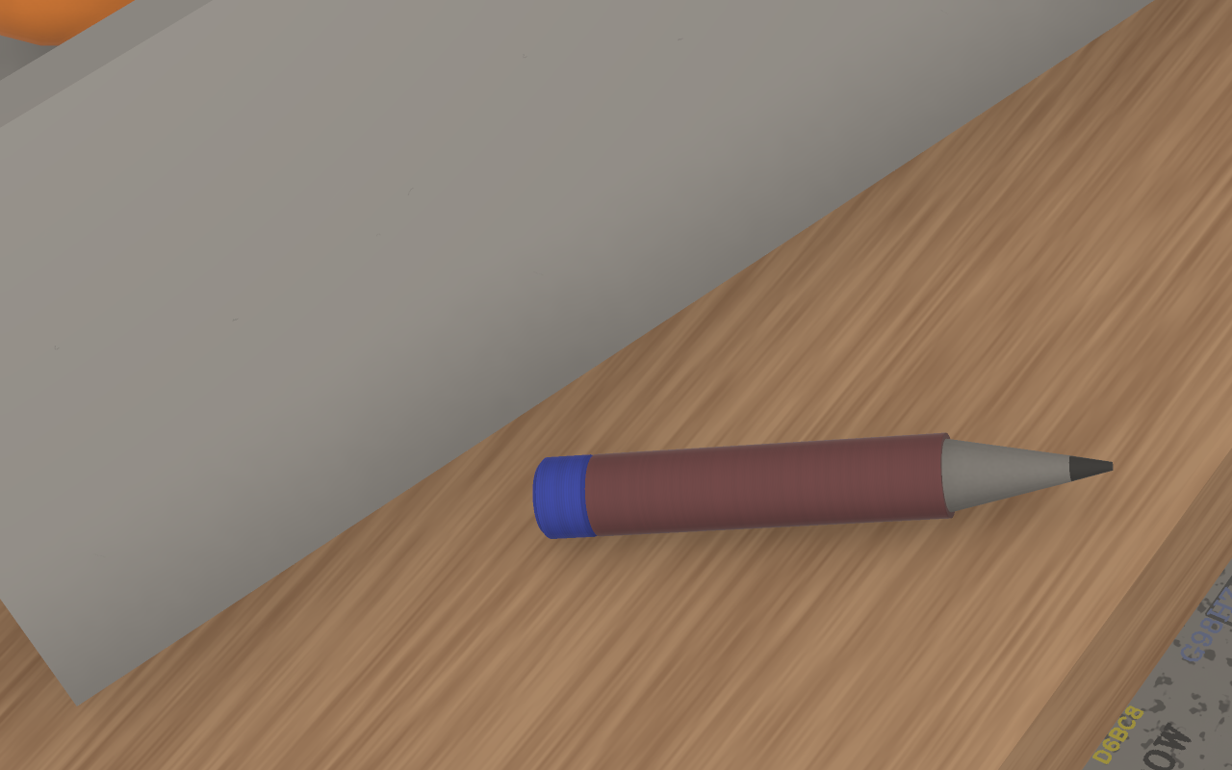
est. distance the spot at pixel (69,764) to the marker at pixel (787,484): 14.4 cm
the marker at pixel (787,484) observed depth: 47.0 cm
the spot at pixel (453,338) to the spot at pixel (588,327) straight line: 3.1 cm
